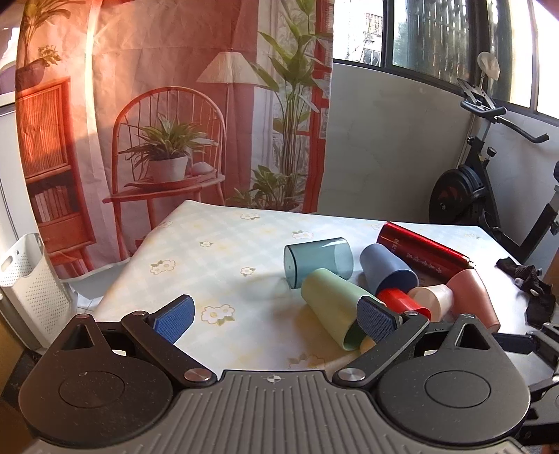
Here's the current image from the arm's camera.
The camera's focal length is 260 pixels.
* **camera range gap pixel (353, 141) over pixel (284, 216) (inches):** 32.4
* **Euclidean pixel (196, 276)–the table located at (217, 251) (inches):** 3.0
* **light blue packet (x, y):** Can't see any light blue packet.
* **pixel of the exercise bike:** (472, 189)
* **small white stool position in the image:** No small white stool in this image.
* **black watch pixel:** Not visible.
